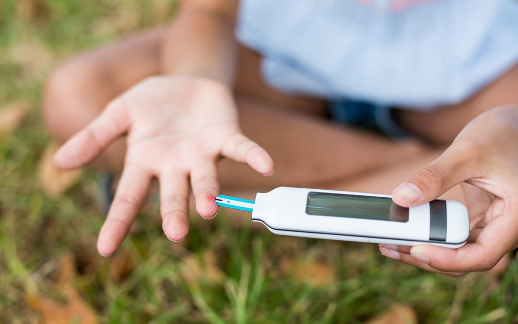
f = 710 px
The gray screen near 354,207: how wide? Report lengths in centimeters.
Just about 1.3 cm.

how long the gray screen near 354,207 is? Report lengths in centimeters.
Approximately 6.1 cm.

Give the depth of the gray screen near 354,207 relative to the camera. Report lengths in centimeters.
Approximately 42.6 cm.

